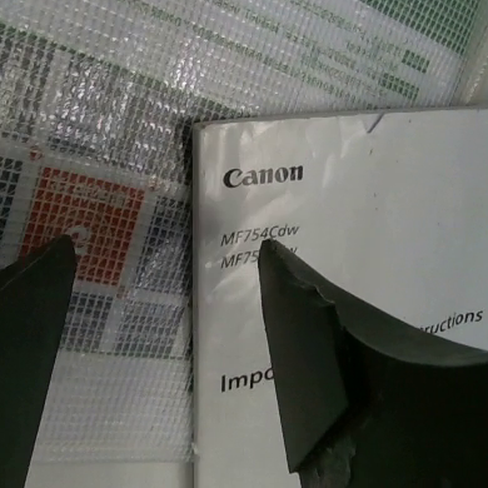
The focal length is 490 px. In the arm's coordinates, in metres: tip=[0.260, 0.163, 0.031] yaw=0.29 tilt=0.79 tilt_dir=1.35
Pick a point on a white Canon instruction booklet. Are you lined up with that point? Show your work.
White Canon instruction booklet: pixel (437, 213)
Where the gripper would land, going straight down: (149, 237)
Offset right in the image ≈ 0.117 m
Offset up in the image ≈ 0.000 m
Image right, in the arm's axes = (cos(yaw), sin(yaw)) = (cos(0.29), sin(0.29)) = (0.958, 0.286)
Image up, in the arm's axes = (-sin(yaw), cos(yaw)) = (-0.286, 0.958)
Move = offset right × image right + offset up × image up = 0.117 × (0.958, 0.286) + 0.000 × (-0.286, 0.958) = (0.112, 0.033) m
Target = tip + move = (0.260, 0.163) + (0.112, 0.033) = (0.372, 0.196) m
Distance to move = √(0.112² + 0.033²) = 0.117 m
Lined up (within 0.02 m)? 0.117 ≥ 0.02, so no
